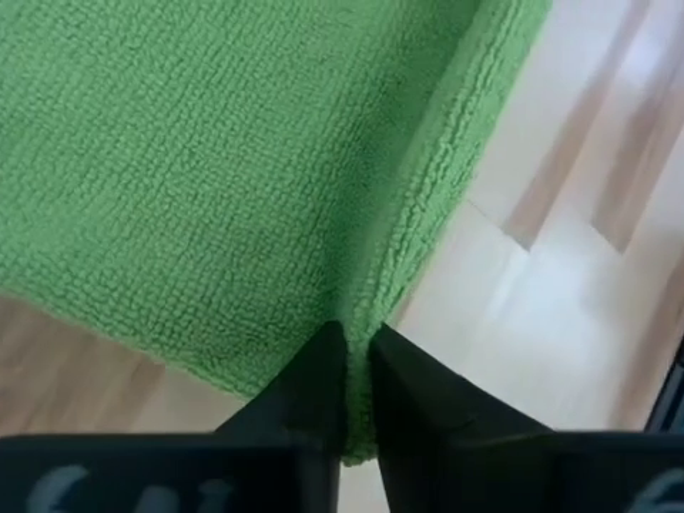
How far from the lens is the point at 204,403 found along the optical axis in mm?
117

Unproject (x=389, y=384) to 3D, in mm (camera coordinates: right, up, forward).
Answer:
(8, -22, 80)

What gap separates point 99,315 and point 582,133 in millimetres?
169

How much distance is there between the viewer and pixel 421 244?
0.365ft

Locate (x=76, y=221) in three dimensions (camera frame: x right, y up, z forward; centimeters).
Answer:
(-5.9, 0.8, 9.8)

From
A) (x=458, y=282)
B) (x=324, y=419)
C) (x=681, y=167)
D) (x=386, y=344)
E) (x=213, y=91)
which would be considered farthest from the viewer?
(x=681, y=167)

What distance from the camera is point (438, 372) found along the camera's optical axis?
78 millimetres

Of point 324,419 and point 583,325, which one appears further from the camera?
point 583,325

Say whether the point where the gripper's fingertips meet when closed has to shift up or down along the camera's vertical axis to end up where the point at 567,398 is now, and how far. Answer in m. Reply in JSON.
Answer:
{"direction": "down", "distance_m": 0.033}

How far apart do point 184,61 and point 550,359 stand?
0.509 ft

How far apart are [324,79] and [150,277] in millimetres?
68

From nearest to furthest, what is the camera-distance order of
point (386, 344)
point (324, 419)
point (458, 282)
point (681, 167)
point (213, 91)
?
point (324, 419) → point (386, 344) → point (213, 91) → point (458, 282) → point (681, 167)

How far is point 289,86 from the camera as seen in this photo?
120 mm

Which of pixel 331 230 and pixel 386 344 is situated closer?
pixel 386 344

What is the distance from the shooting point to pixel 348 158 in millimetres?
124

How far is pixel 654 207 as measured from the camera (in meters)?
0.193

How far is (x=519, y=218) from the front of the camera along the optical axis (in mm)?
162

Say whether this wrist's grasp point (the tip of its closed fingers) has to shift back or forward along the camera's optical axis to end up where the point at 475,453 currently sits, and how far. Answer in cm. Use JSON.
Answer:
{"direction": "back", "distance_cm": 6.0}

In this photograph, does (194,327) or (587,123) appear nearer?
(194,327)

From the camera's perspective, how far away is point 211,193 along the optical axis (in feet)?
0.363

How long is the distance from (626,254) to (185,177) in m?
0.168

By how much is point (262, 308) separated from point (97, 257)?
4.0cm

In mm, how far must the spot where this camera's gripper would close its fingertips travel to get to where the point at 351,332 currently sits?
9

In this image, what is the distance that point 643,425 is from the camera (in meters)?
0.198

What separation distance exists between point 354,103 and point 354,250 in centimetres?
4.1

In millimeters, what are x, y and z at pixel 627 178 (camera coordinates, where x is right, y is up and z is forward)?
(109, 30, 185)

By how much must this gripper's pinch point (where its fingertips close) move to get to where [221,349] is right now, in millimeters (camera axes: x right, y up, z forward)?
(-31, -2, 1)
